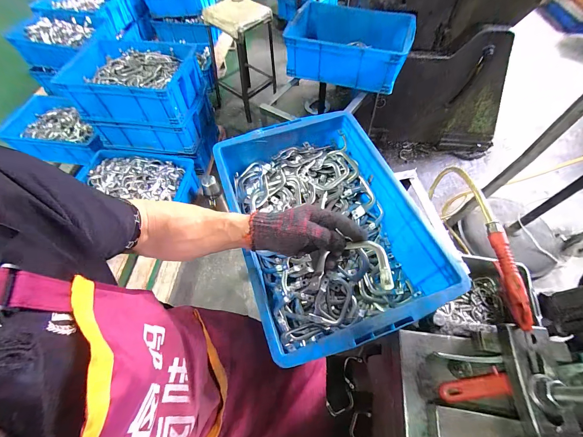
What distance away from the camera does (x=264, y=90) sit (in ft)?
5.77

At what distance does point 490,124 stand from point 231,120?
1724 millimetres

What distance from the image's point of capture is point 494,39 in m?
1.12

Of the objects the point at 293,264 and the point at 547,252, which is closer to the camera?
the point at 293,264

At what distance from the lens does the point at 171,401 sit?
0.35 meters

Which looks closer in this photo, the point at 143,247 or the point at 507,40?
the point at 143,247

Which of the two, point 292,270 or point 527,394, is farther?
point 292,270

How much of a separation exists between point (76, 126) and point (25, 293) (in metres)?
1.66

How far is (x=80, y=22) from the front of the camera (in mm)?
1686

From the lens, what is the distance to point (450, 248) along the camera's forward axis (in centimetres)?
67.5

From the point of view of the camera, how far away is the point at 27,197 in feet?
0.63

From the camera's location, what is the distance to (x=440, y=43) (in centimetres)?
117.8

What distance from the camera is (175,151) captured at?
1270 millimetres

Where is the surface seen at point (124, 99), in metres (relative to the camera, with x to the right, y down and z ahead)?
(-0.676, -0.484, 1.048)

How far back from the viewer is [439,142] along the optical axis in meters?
1.61

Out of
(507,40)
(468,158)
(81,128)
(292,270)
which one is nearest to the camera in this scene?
(292,270)

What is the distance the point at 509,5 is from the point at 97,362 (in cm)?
160.7

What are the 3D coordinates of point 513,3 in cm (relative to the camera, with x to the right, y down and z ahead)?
(86.9, -84.2, 101.2)

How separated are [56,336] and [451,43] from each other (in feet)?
5.24

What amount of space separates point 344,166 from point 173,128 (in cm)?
87.9

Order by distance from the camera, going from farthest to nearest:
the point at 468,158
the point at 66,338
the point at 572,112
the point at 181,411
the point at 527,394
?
the point at 468,158 > the point at 572,112 > the point at 181,411 > the point at 527,394 > the point at 66,338

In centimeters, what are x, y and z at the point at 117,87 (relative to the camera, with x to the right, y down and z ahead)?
(-68.0, -51.1, 101.0)

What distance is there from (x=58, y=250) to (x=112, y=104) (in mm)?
1144
